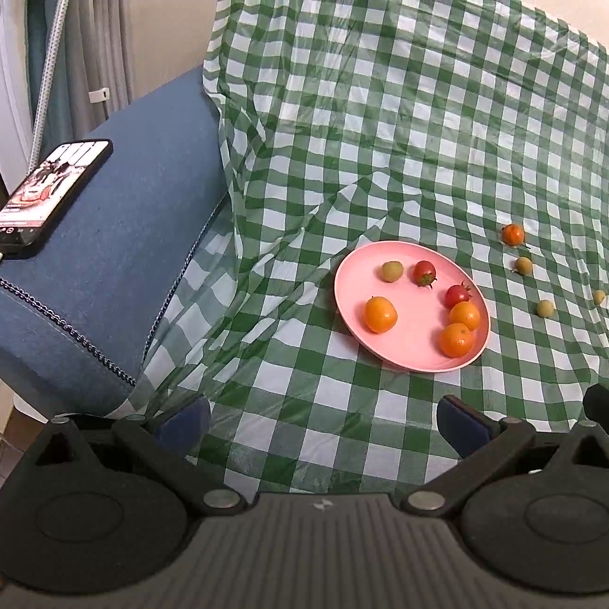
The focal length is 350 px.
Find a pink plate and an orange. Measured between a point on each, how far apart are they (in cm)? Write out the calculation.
Pink plate: at (409, 345), depth ≈ 38.1 cm
Orange: at (380, 315), depth ≈ 36.8 cm
Difference in the image plane ≈ 4.8 cm
Depth difference = 38.1 - 36.8 = 1.3 cm
Total distance = √(difference in the image plane² + depth difference²) = √(4.8² + 1.3²) = 5.0 cm
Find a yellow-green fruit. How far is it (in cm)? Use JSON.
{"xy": [544, 309], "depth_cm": 43.6}
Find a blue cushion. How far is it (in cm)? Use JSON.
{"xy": [107, 269], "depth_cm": 22.9}
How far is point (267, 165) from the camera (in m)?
0.509
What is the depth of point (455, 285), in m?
0.420
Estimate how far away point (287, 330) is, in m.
0.370
